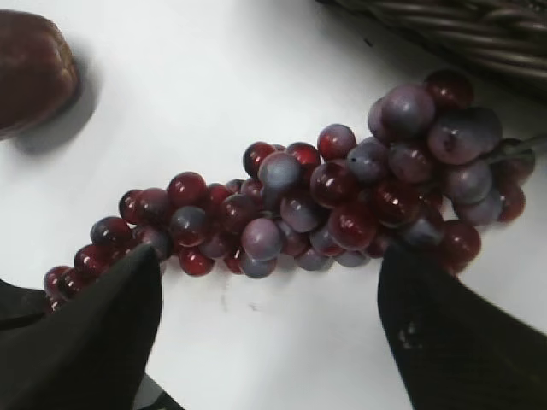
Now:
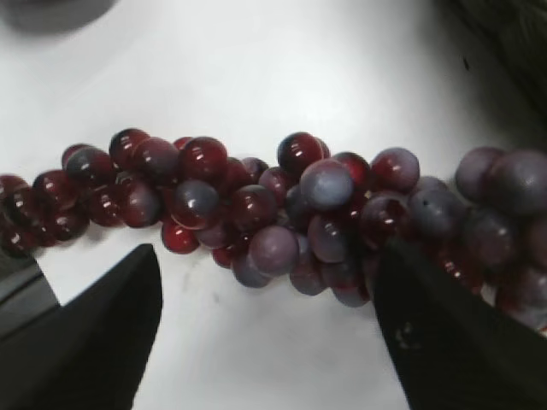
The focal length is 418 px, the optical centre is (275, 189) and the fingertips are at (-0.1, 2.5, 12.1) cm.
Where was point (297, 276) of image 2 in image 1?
[295, 256]
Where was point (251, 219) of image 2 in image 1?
[236, 221]
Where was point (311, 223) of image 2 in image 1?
[281, 206]
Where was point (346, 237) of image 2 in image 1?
[307, 205]
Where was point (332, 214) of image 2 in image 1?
[293, 193]
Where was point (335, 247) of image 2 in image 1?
[302, 216]
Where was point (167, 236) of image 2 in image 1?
[185, 264]
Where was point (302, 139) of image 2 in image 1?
[257, 147]
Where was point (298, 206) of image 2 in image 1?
[269, 198]
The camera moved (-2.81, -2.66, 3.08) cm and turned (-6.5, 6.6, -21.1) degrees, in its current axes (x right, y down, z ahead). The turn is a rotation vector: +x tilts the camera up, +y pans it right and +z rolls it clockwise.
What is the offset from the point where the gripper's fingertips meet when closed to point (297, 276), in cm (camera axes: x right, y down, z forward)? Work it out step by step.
Same point in image 1: (295, 256)
Lens distortion: small
With the camera's turn undone = (295, 256) rotated by (6.5, -6.6, 21.1) degrees = (231, 203)
Shift in y = 203 − 276 = -73 px
Pixels from centre = 203 − 189 = 14 px
Depth = (focal length × move down − pixels from centre × move ahead) / shift = (418 × (-2.66) − 14 × 3.08) / (-73) = (-1111.88 − 43.12) / (-73) = -1155 / (-73) = 15.8 cm
Right of the camera = (x − centre x) × depth / focal length = (297 − 275) × 15.8 / 418 = 0.8 cm
Down from the camera = (y − centre y) × depth / focal length = (276 − 189) × 15.8 / 418 = 3.3 cm
Offset = (right, down, depth) − fingertips = (0.8, 3.3, 15.8) − (-0.1, 2.5, 12.1) = (0.9, 0.8, 3.7) cm
If I closed now, would that point be between the fingertips? no
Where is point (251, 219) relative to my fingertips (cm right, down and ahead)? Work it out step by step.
Same point in image 1: (236, 221)
Lens distortion: small
With the camera's turn undone = (236, 221) rotated by (6.5, -6.6, 21.1) degrees = (187, 149)
Shift in y = 149 − 219 = -70 px
Pixels from centre = 149 − 189 = -40 px
Depth = (focal length × move down − pixels from centre × move ahead) / shift = (418 × (-2.66) − (-40) × 3.08) / (-70) = (-1111.88 − (-123.2)) / (-70) = -988.68 / (-70) = 14.1 cm
Right of the camera = (x − centre x) × depth / focal length = (251 − 275) × 14.1 / 418 = -0.8 cm
Down from the camera = (y − centre y) × depth / focal length = (219 − 189) × 14.1 / 418 = 1.0 cm
Offset = (right, down, depth) − fingertips = (-0.8, 1.0, 14.1) − (-0.1, 2.5, 12.1) = (-0.7, -1.5, 2.0) cm
If I closed now, would that point be between the fingertips? no
